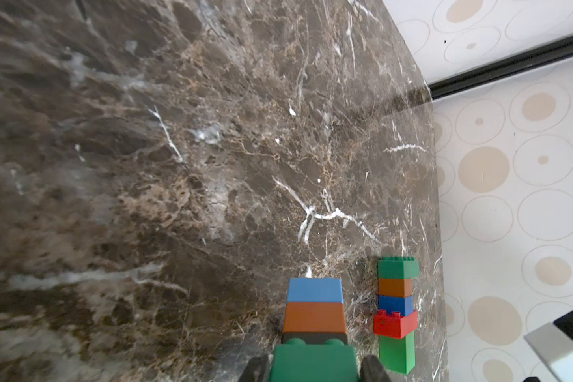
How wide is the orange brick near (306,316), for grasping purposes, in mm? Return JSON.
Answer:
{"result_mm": 12}
